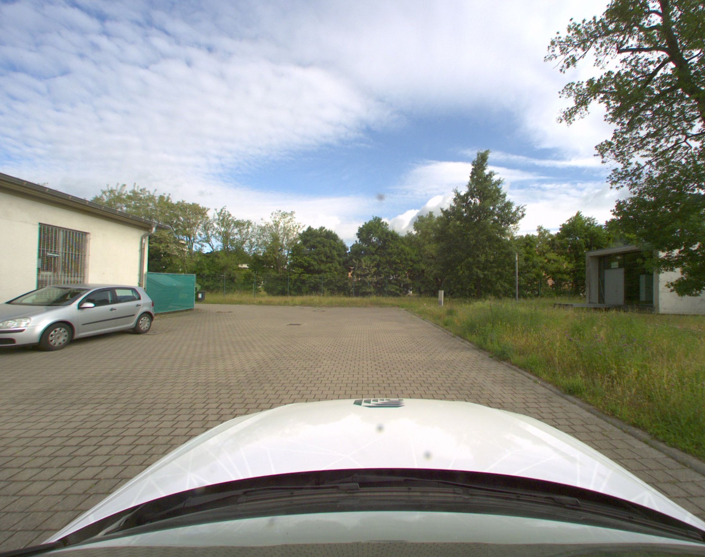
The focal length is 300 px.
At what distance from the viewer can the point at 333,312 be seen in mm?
18777

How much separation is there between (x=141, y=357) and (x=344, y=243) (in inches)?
1583

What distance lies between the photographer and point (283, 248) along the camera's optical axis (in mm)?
42475

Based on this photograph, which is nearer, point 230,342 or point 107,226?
point 230,342

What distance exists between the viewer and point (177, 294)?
1597 centimetres

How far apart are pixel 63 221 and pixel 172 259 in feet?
105

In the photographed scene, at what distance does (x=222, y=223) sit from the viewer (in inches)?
1609

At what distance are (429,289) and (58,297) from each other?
3610cm

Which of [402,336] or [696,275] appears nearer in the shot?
[402,336]

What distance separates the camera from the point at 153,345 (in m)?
8.17

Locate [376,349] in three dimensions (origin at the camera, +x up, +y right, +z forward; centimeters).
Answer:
(-175, 61, 757)

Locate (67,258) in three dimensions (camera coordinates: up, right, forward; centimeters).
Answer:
(64, -925, 1069)

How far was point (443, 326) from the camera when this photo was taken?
10.7 meters

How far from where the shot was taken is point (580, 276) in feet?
129

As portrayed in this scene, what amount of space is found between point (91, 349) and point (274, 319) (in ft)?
25.3

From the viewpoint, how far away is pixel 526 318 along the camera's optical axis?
7.16m

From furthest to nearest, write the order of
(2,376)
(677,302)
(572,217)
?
(572,217), (677,302), (2,376)

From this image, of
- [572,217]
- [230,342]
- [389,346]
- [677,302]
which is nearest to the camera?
[389,346]

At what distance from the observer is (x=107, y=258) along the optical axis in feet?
39.8

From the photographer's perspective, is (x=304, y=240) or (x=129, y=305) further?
(x=304, y=240)

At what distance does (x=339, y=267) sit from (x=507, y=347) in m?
36.2

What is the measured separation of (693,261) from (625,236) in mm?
2166

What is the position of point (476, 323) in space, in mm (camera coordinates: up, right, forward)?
(-1344, 3755, 8933)
